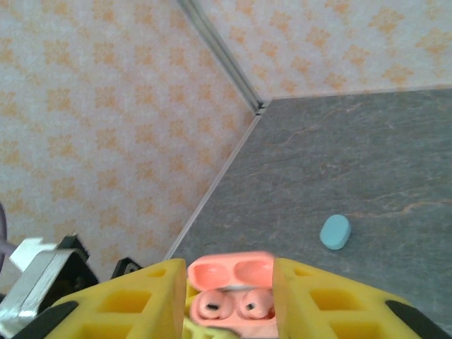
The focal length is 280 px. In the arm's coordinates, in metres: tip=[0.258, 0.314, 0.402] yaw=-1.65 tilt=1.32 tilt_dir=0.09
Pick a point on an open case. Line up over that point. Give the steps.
Open case: at (229, 293)
Spot straight below the gripper: below the picture
Offset right in the picture ≈ -0.045 m
Offset up in the picture ≈ 0.026 m
Picture right, in the arm's axes = (cos(yaw), sin(yaw)) = (cos(-1.65), sin(-1.65)) = (-0.079, -0.997)
Picture up, in the arm's axes = (-sin(yaw), cos(yaw)) = (0.997, -0.079)
Move = offset right * picture right + offset up * picture up = -0.045 * (-0.079, -0.997) + 0.026 * (0.997, -0.079) = (0.029, 0.043) m
New position = tip + move = (0.258, 0.314) + (0.029, 0.043) = (0.287, 0.357) m
Distance to move = sqrt(0.029^2 + 0.043^2) = 0.052 m
Lined up before moving (within 0.02 m)? 0.052 >= 0.02, so no
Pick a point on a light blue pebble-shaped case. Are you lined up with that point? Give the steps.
Light blue pebble-shaped case: at (335, 232)
Spot straight below the gripper: below the picture
Offset right in the picture ≈ -0.021 m
Offset up in the picture ≈ 0.218 m
Picture right, in the arm's axes = (cos(yaw), sin(yaw)) = (cos(-1.65), sin(-1.65)) = (-0.079, -0.997)
Picture up, in the arm's axes = (-sin(yaw), cos(yaw)) = (0.997, -0.079)
Move = offset right * picture right + offset up * picture up = -0.021 * (-0.079, -0.997) + 0.218 * (0.997, -0.079) = (0.219, 0.004) m
New position = tip + move = (0.258, 0.314) + (0.219, 0.004) = (0.477, 0.318) m
Distance to move = sqrt(0.219^2 + 0.004^2) = 0.219 m
Lined up (within 0.02 m)? 0.219 >= 0.02, so no
